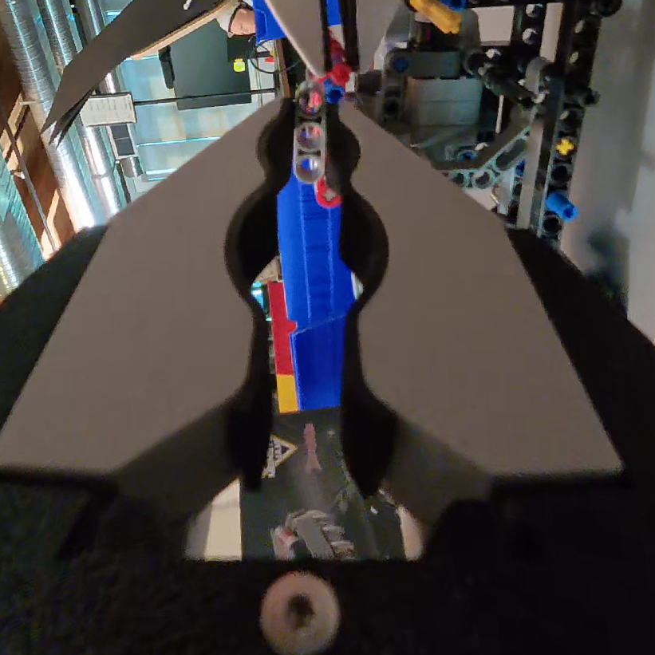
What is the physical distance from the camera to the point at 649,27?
6.24 inches

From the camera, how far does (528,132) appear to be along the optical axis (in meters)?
0.18

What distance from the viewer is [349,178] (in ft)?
0.34

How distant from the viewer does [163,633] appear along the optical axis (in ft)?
0.18

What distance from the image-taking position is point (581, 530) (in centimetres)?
6.7

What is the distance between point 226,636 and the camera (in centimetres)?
5.6

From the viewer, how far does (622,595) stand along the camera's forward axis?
0.206ft

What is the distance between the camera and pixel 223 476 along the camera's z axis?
78 millimetres
